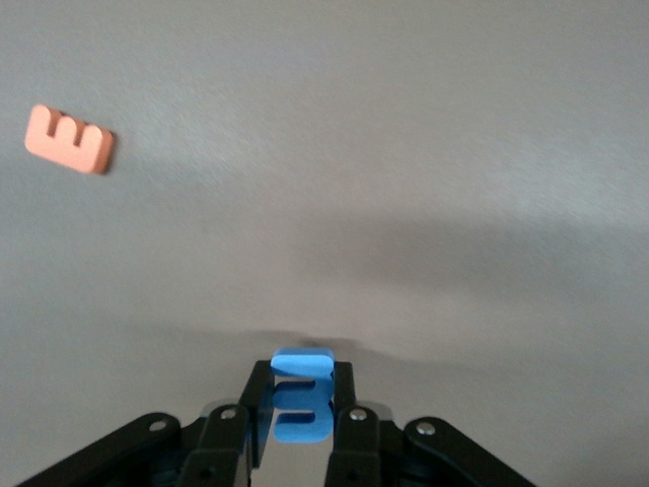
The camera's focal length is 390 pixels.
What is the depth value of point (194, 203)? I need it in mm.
about 171 mm
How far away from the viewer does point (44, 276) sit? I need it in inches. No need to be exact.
about 7 in
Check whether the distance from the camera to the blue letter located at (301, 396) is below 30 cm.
yep
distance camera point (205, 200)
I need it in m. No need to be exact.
about 0.17 m
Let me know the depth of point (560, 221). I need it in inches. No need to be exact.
about 6 in
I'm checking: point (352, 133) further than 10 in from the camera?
nope
